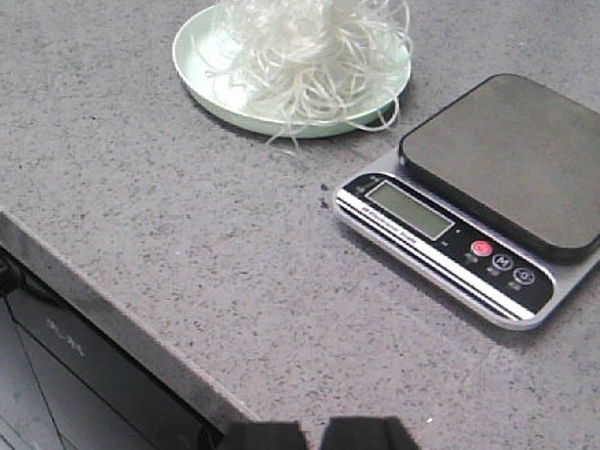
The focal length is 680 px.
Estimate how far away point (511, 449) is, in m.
0.341
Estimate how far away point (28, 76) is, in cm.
51.4
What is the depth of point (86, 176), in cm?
44.6
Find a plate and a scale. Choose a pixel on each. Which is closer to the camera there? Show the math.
Plate: pixel (200, 47), depth ≈ 53.9 cm
Scale: pixel (505, 196), depth ≈ 41.1 cm
Compare the depths: 41.1 < 53.9
Closer: scale
